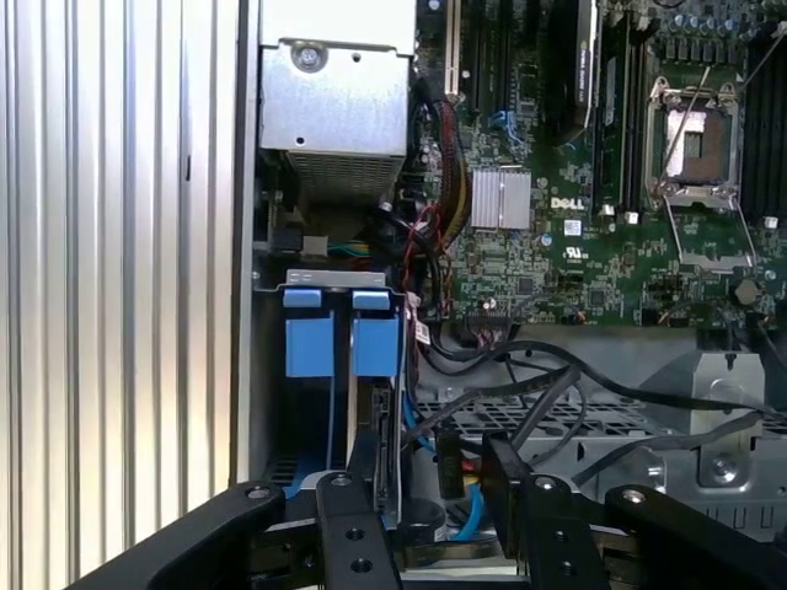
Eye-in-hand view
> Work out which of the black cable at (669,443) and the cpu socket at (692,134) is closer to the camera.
The black cable.
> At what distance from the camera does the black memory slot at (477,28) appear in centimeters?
Roughly 35.4 centimeters.
